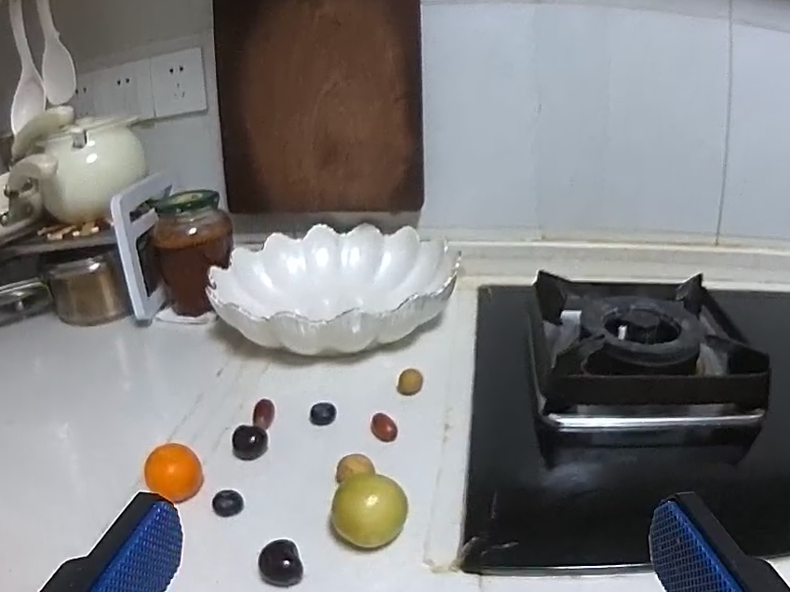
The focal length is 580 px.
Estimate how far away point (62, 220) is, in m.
0.64
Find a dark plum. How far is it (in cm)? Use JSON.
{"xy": [277, 561], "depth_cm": 31.8}
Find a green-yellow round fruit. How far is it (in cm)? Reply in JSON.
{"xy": [368, 511], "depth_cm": 33.5}
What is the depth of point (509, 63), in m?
0.65
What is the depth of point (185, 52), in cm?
67.6
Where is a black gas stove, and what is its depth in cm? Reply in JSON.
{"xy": [733, 393], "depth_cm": 42.1}
